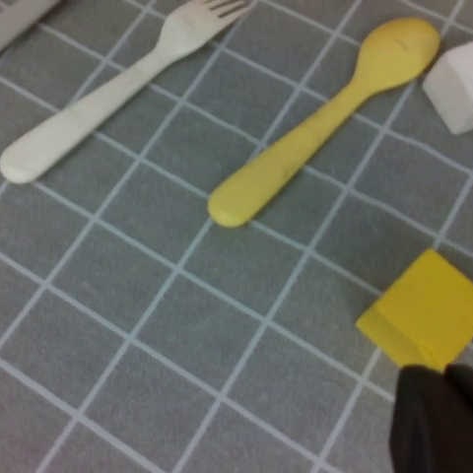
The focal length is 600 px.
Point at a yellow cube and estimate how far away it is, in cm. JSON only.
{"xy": [428, 310], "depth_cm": 23.4}
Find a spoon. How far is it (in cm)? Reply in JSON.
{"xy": [322, 124], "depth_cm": 29.7}
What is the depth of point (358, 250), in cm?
28.0
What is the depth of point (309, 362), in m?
0.263
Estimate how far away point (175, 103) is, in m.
0.309
